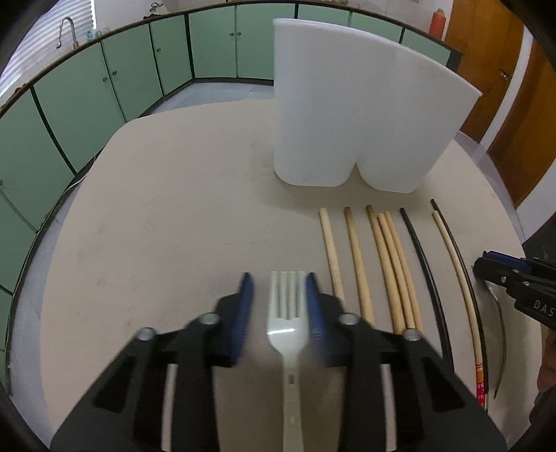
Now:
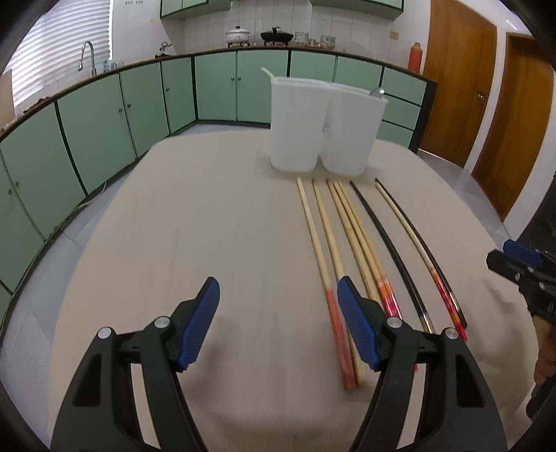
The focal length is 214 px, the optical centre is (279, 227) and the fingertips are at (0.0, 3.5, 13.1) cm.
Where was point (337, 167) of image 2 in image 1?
[383, 183]
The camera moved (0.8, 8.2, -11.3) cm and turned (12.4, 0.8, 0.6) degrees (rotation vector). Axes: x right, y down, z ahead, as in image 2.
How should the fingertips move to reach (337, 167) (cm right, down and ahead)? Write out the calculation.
In image 1: (383, 183)
Lens distortion: significant, but it mostly cancels in the depth
Without the rotation = (383, 183) rotated by (-12.4, -0.8, -0.6) degrees = (377, 229)
Shift in y = 229 - 167 = 62 px
Pixels from centre = 229 - 227 = 2 px
Depth = (focal length * move down - pixels from centre * move ahead) / shift = (214 * 8.2 - 2 * (-11.3)) / 62 = (1754.8 - (-22.6)) / 62 = 1777.4 / 62 = 28.7 cm
Right of the camera ≈ 8.2 cm
Down from the camera ≈ -8.6 cm
From the fingertips = (right, down, depth) - fingertips = (8.2, -8.6, 28.7) - (0.0, 3.5, 13.1) = (8.2, -12.1, 15.6) cm
Between the fingers? no
